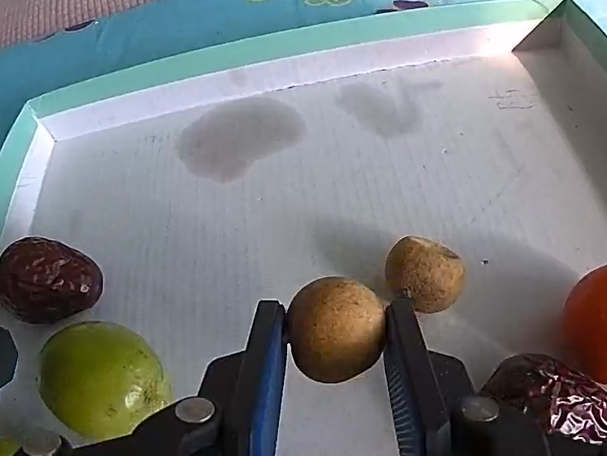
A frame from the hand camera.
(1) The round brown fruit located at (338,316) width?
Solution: 2.2 cm
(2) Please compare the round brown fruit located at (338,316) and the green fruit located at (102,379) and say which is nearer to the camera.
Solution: the round brown fruit
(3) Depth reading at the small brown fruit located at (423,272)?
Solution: 15.1 cm
